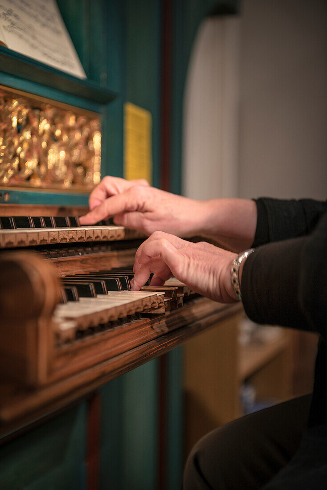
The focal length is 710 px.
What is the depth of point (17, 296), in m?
0.663
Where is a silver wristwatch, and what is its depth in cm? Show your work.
Pixel: (236, 271)
Opposite edges: (237, 298), (242, 251)
Apparent size = √((242 - 237)² + (298 - 251)²) = 47 px
Physical size ≈ 5.6 cm
Distance = focal length · physical size / apparent size = 710 · 5.6 / 47 = 84.6 cm
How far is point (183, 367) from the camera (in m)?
1.748
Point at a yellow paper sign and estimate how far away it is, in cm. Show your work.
Pixel: (137, 143)
Opposite edges: (133, 104), (139, 178)
Apparent size = √((139 - 133)² + (178 - 104)²) = 74 px
Physical size ≈ 16.3 cm
Distance = focal length · physical size / apparent size = 710 · 16.3 / 74 = 156.4 cm
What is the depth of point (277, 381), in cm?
215.8
